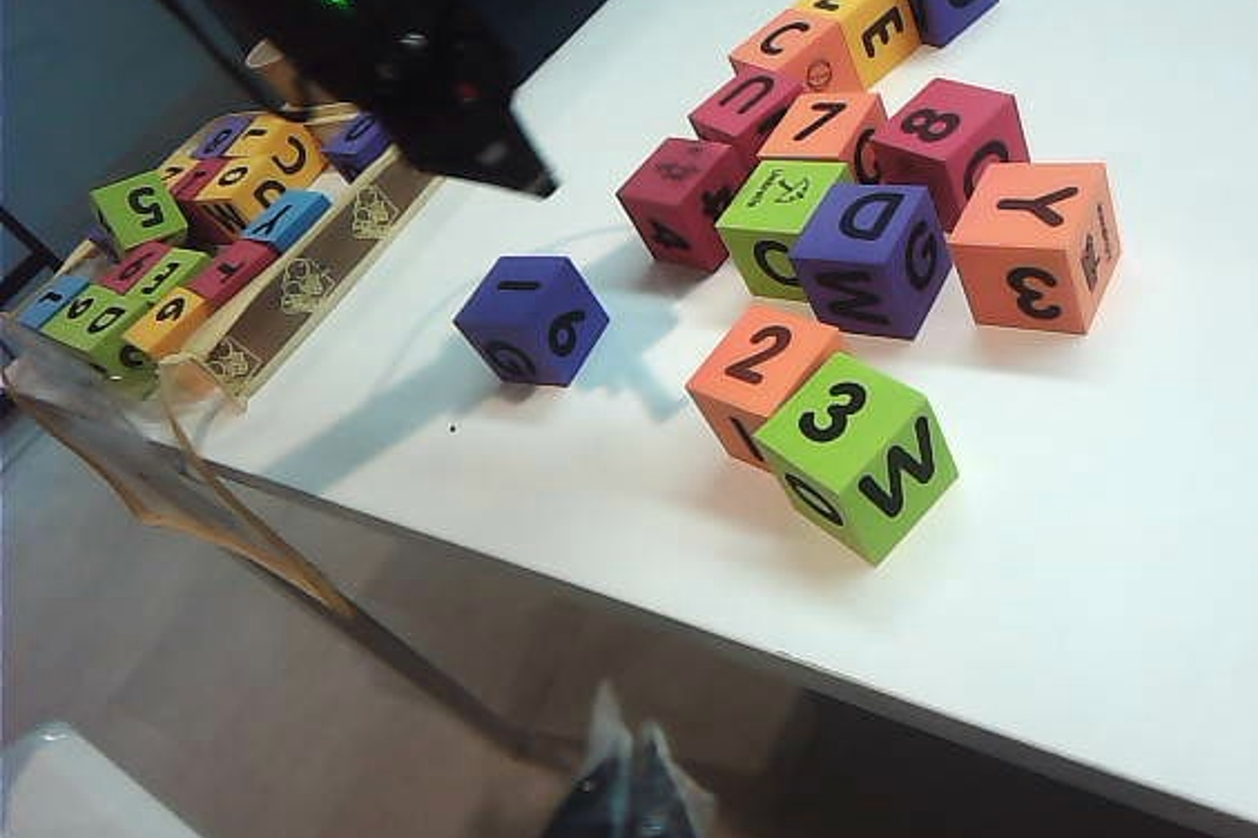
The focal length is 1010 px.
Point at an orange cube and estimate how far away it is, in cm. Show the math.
Pixel: (1033, 241)
Edges: (1034, 163), (1034, 328)
Span in the image = 328 - 163 = 165 px
Physical span ~ 7.0 cm
Distance from the camera = focal length * physical span / span in the image = 1010 * 7.0 / 165 = 42.8 cm
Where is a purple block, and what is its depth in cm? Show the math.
Pixel: (871, 255)
Edges: (867, 332), (872, 187)
Span in the image = sqrt((872 - 867)**2 + (332 - 187)**2) = 145 px
Physical span ~ 6.7 cm
Distance from the camera = focal length * physical span / span in the image = 1010 * 6.7 / 145 = 46.7 cm
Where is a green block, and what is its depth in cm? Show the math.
Pixel: (855, 449)
Edges: (799, 392), (920, 513)
Span in the image = sqrt((920 - 799)**2 + (513 - 392)**2) = 171 px
Physical span ~ 6.6 cm
Distance from the camera = focal length * physical span / span in the image = 1010 * 6.6 / 171 = 39.0 cm
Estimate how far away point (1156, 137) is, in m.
0.490
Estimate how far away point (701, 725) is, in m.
1.200
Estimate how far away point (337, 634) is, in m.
1.533
